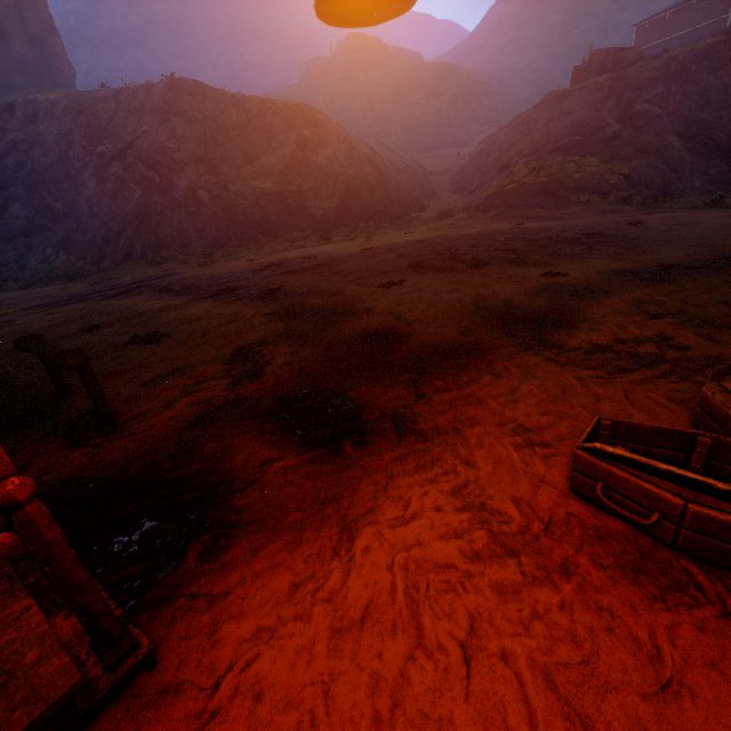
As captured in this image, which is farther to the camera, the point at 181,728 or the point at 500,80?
the point at 500,80

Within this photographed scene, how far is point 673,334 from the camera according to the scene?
4.19 meters

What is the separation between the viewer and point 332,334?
6.15m

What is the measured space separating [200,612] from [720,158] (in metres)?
29.3

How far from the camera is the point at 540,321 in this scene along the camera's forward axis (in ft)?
17.5

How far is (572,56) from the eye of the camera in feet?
195

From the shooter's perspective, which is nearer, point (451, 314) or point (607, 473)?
point (607, 473)

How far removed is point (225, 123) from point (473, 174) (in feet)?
69.0

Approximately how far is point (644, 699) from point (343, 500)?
1.79 m

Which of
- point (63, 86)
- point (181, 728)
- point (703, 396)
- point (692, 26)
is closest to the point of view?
point (181, 728)

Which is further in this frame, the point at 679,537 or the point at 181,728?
the point at 679,537

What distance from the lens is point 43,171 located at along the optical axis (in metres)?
28.5

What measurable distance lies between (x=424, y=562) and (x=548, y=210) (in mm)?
21791

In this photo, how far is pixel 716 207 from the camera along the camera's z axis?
14398 mm

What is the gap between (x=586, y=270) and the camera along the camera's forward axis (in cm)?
788

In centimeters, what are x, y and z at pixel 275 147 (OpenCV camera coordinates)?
(-650, -1578, 2650)

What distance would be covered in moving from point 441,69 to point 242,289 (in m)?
62.7

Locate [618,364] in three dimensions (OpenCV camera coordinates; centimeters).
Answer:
(275, -1, 398)

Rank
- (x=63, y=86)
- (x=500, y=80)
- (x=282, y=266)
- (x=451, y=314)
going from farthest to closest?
(x=500, y=80) > (x=63, y=86) > (x=282, y=266) > (x=451, y=314)

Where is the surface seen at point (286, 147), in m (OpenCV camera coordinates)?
(-5.78, -15.83, 26.59)

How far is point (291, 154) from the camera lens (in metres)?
26.5

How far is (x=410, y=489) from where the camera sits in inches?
105

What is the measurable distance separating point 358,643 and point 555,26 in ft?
295
